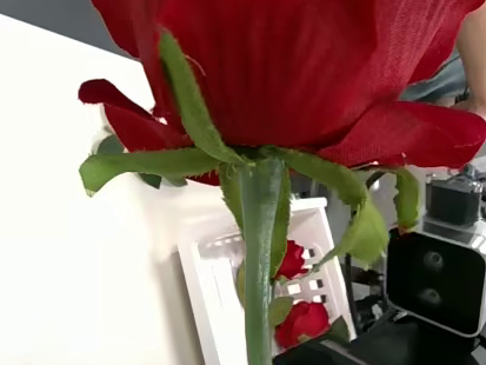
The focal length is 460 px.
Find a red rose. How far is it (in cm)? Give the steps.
Location: (304, 320)
Edge pixels: (275, 332), (326, 311)
Size in the image = sqrt((326 - 275)**2 + (332 - 311)**2) = 55 px
Real size ~ 8.4 cm
Depth = focal length * real size / size in the image = 460 * 8.4 / 55 = 70.3 cm
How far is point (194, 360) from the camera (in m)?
0.55
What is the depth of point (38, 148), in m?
0.45
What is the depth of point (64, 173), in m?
0.47
